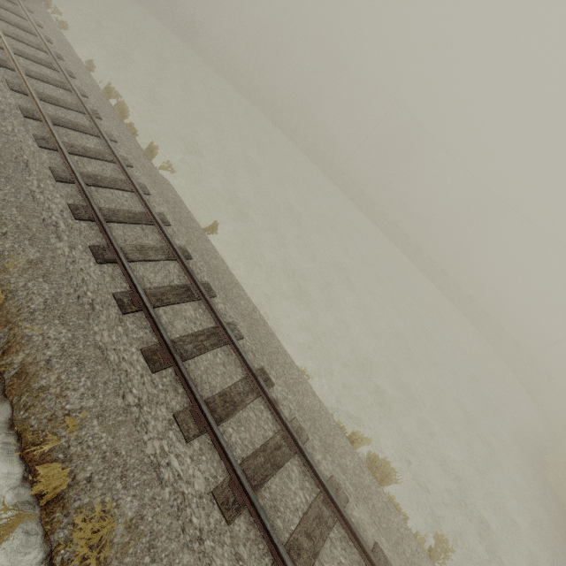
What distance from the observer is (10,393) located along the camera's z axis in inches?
177

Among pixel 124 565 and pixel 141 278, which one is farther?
pixel 141 278

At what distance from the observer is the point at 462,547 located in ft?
27.4

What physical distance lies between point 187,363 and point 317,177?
30942 millimetres

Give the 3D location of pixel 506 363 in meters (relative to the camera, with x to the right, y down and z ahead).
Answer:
(20.40, 7.31, 25.86)

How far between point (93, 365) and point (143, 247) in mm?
3363

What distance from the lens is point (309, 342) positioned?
1106cm

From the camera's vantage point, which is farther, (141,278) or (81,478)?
(141,278)

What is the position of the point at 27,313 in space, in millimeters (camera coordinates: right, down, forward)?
(-4515, 540, 5008)

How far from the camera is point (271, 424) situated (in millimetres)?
6176

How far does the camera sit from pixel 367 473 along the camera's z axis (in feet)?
23.2

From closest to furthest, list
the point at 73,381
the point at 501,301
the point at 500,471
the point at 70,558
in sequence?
the point at 70,558
the point at 73,381
the point at 500,471
the point at 501,301

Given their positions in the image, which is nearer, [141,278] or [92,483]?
[92,483]

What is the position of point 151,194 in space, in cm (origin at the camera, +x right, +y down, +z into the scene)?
(-427, -289, 921)

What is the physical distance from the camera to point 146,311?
20.0ft

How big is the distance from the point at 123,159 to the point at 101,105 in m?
4.14

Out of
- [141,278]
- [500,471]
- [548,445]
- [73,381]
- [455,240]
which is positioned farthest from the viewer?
[455,240]

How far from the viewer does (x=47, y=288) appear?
5406mm

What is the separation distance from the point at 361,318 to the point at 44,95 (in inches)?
612

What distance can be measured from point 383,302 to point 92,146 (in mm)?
16787

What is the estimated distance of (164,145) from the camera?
15180 millimetres

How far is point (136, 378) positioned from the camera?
518 cm
